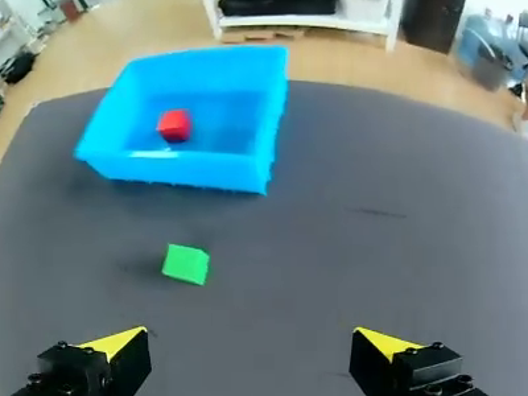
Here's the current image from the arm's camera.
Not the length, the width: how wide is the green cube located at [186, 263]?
About 1.6 inches.
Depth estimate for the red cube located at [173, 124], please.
About 11.9 inches.
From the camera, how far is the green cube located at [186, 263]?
About 9.8 inches.
